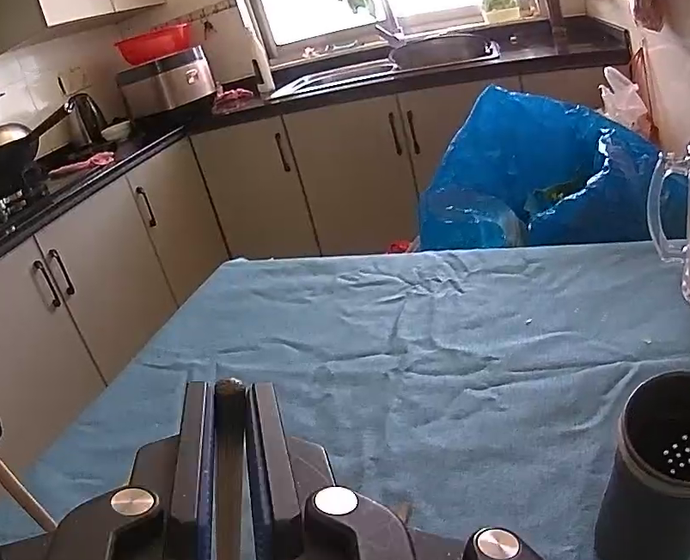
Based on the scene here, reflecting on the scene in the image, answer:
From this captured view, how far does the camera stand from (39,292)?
1089 mm

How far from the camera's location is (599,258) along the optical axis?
21.84 inches

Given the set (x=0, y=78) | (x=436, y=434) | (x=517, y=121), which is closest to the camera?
(x=436, y=434)

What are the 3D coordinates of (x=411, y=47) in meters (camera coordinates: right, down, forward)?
(0.226, -0.687, 1.477)

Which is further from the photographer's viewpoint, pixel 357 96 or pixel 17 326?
pixel 357 96

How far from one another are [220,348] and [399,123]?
3.691 ft

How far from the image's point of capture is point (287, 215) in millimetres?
1771

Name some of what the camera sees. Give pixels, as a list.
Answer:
- cup (669, 481)

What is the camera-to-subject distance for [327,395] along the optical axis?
463mm

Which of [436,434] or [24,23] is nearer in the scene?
[436,434]

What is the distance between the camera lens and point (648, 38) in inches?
39.67

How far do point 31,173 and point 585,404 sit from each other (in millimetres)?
1476

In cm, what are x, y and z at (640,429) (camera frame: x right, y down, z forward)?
(17.4, 8.3, 26.0)

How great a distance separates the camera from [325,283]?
2.102 feet

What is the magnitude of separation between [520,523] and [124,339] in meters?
1.300

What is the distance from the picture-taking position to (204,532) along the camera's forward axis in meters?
0.074

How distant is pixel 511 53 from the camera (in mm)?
1415

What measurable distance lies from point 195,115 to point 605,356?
162.3 cm
